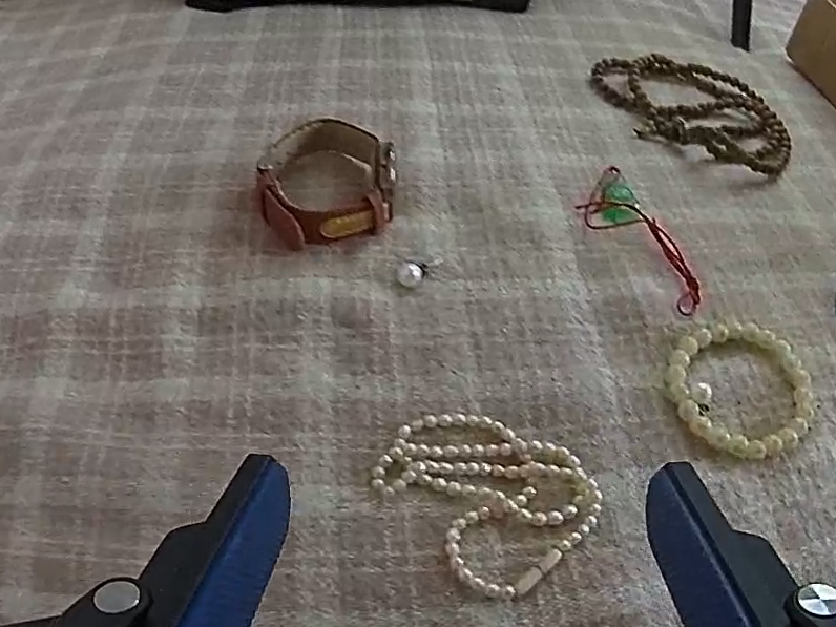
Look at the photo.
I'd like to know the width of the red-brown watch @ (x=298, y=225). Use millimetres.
My estimate is 56 millimetres.
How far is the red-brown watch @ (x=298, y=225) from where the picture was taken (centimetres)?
That's 23.8 centimetres.
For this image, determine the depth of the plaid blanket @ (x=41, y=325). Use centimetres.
The depth is 20.9 centimetres.
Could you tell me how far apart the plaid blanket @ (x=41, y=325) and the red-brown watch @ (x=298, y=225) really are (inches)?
Estimated: 4.3 inches.
